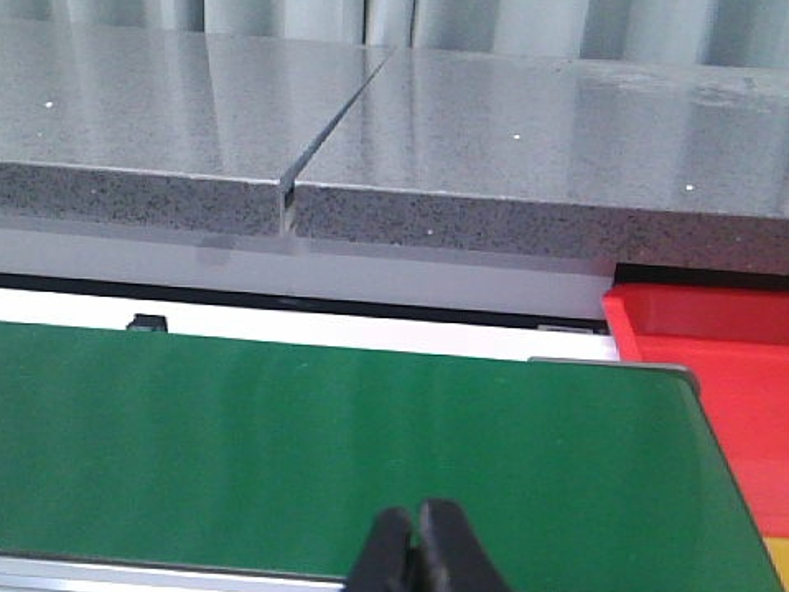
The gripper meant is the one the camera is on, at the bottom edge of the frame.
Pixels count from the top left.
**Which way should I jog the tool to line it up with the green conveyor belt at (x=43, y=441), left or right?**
Left

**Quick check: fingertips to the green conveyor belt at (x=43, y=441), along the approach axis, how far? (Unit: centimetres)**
17.8 centimetres

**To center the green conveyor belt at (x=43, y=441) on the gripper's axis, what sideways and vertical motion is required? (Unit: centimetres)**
Left 14.3 centimetres, down 7.1 centimetres

